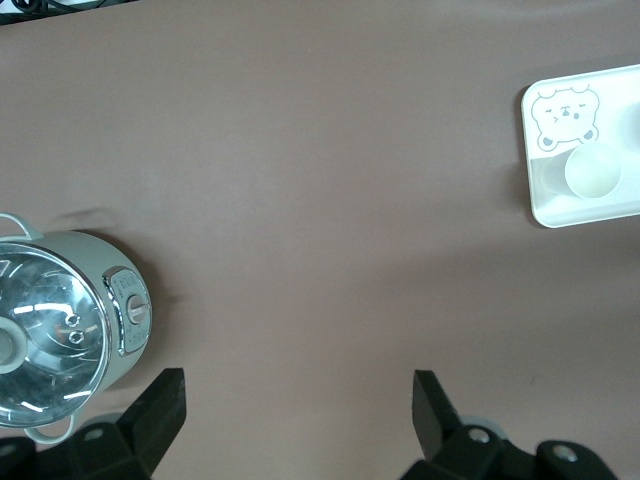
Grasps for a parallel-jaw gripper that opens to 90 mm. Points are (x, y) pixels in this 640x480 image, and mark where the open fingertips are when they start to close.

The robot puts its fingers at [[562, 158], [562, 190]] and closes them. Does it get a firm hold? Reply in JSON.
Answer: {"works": false, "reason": "too_narrow"}

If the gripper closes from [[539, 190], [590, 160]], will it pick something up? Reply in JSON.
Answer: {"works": false, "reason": "finger_hits_object"}

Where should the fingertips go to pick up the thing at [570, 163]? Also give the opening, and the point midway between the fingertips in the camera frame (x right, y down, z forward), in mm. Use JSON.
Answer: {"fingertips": [[579, 140], [583, 204]], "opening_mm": 90, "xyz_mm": [364, -101, 540]}

